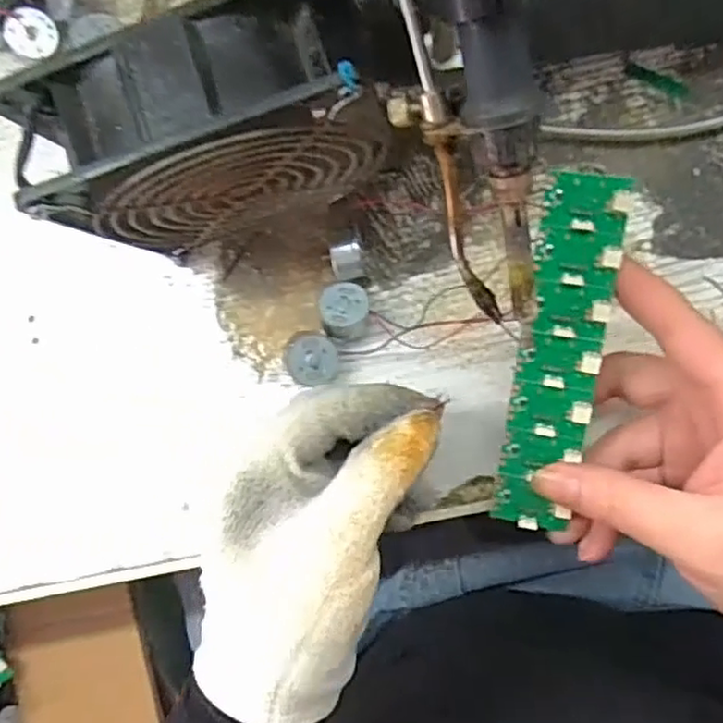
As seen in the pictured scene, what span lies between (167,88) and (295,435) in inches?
4.80

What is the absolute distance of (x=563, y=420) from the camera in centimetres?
25.6

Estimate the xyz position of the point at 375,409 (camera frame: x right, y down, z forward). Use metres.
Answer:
(0.005, 0.018, 0.242)

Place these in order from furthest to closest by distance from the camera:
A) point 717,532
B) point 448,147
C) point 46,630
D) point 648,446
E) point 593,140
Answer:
1. point 46,630
2. point 593,140
3. point 648,446
4. point 717,532
5. point 448,147

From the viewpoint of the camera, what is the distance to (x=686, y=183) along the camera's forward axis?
0.29 meters

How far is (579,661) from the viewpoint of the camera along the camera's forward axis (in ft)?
1.21

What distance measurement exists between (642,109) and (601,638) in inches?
11.27

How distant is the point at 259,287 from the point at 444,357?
0.313 ft

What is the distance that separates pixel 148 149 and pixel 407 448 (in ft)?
0.42

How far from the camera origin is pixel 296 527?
222 millimetres

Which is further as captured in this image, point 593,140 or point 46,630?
point 46,630

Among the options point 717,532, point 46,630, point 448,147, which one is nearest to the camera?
point 448,147

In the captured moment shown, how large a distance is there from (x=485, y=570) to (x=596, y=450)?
0.18 meters

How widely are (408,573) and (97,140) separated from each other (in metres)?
0.32

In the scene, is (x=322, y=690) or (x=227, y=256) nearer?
(x=322, y=690)

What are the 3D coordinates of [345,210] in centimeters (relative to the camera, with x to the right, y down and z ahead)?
(-0.8, -7.2, 31.3)

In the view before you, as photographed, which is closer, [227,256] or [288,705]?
[288,705]

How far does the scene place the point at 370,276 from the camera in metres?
0.31

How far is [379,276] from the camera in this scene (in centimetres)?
31.3

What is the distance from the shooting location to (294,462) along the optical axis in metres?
0.24

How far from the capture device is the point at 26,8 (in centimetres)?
31.5

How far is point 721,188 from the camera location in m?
0.29

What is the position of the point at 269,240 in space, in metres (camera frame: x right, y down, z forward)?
(-0.044, -0.058, 0.318)
